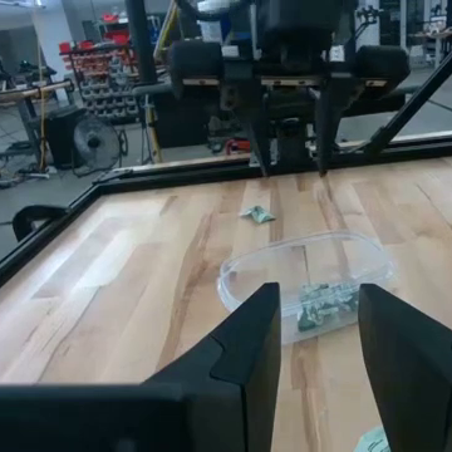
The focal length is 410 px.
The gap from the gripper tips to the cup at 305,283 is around 30 cm.
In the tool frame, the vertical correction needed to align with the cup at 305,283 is 14 cm down.
